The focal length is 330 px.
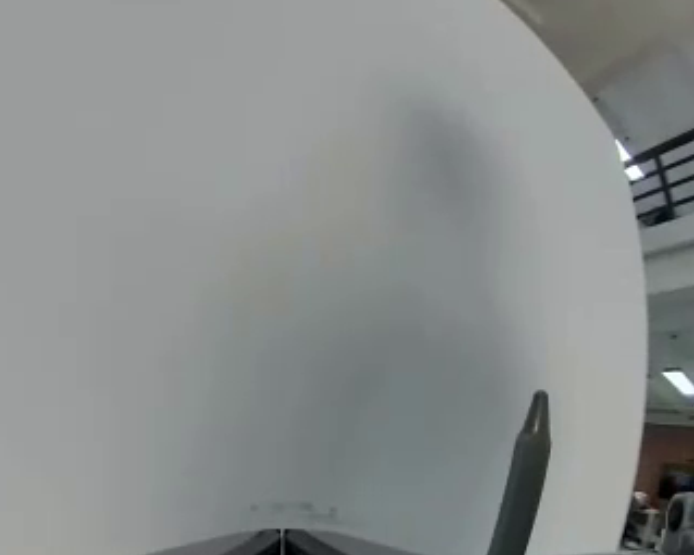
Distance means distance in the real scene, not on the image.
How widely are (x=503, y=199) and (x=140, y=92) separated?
2.069 feet

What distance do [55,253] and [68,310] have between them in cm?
8.6

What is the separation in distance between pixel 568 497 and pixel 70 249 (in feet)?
3.054

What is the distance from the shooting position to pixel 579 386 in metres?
0.559

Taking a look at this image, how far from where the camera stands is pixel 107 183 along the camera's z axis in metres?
0.403

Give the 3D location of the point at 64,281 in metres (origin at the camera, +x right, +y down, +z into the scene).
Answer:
(-0.368, -0.017, 0.345)

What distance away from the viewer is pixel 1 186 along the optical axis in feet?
1.131

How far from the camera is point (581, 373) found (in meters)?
0.568

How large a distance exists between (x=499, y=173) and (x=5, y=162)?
2.715ft

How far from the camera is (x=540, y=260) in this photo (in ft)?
1.959

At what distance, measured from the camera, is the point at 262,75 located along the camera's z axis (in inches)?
20.86

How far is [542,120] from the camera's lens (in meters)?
0.706

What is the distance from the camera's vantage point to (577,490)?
1.646 ft

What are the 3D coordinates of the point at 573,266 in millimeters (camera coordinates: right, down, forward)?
(444, -42, 623)

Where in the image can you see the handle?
(523, 475)
